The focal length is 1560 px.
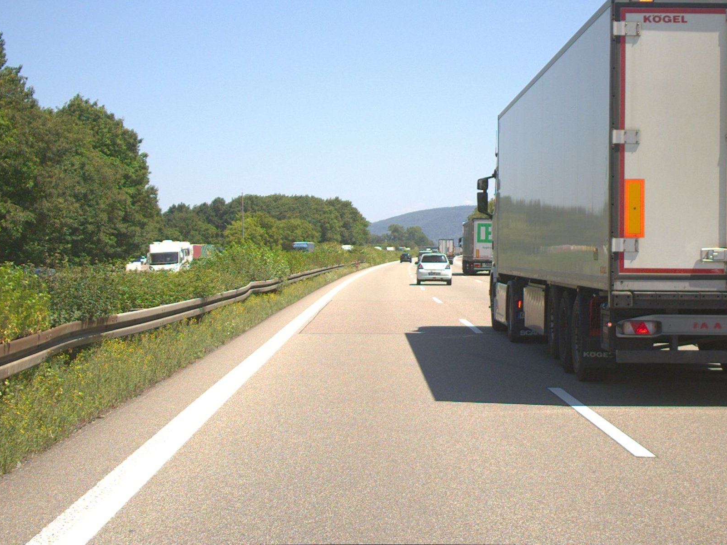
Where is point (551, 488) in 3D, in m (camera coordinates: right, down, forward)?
(1.23, 1.40, 10.16)

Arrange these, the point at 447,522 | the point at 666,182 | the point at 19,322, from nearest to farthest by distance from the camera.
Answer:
1. the point at 447,522
2. the point at 19,322
3. the point at 666,182

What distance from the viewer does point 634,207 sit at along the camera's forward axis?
1436 centimetres

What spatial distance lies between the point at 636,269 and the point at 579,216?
4331 millimetres

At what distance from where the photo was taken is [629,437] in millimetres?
12967

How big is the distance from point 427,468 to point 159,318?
11385 mm

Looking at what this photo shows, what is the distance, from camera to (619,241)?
15.3 m

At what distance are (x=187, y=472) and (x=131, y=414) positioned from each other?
384 cm

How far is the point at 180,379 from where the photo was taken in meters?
18.7

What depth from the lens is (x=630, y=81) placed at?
14.5m

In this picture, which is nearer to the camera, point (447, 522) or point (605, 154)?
point (447, 522)

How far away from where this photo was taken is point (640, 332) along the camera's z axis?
14.2m

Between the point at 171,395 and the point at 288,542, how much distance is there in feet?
27.6

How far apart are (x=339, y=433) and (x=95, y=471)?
114 inches

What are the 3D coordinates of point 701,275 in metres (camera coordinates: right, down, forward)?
(3.04, 0.03, 14.00)

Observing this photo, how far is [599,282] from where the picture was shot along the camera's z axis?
16871 mm

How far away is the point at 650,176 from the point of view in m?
13.7

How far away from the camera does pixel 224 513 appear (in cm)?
908

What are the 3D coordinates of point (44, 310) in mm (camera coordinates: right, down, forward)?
(-2907, 343, 14224)

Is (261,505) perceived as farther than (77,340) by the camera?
No

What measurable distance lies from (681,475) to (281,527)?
332 cm

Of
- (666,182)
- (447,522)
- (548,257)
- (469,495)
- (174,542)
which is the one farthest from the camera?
(548,257)

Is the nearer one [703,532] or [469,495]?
[703,532]
